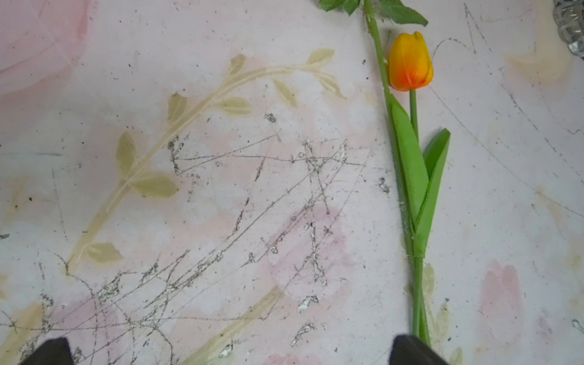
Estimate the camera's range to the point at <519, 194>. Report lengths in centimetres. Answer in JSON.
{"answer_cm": 37.8}

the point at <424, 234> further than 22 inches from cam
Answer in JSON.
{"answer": false}

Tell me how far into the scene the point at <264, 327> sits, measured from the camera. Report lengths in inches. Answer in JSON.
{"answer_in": 9.4}

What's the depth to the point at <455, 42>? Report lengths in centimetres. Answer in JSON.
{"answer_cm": 36.2}

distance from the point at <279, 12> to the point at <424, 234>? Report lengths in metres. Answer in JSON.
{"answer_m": 0.201}

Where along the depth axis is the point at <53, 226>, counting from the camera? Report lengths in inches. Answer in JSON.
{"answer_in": 7.1}

